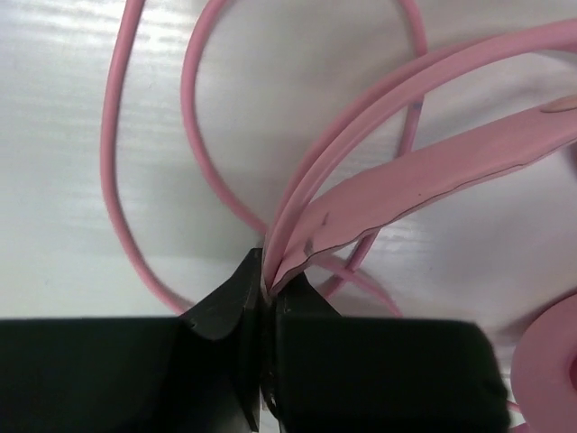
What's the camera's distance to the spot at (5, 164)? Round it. Around 12 centimeters
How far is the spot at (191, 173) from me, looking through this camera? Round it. Around 13 centimeters
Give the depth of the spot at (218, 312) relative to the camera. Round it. Around 8 centimeters
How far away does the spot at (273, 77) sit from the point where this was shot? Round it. Around 12 centimeters
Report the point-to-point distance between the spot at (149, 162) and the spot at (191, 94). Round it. Around 3 centimeters
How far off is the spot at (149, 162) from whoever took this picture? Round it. Around 13 centimeters
